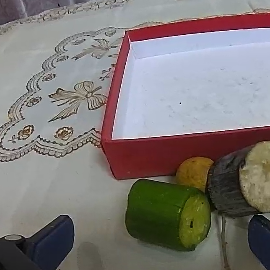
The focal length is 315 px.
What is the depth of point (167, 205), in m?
0.15
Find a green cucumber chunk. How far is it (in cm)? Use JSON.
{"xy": [169, 215], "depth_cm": 14.4}
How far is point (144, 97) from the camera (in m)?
0.27
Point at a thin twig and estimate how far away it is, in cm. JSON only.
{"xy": [226, 264], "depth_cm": 14.6}
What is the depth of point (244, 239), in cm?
15.5
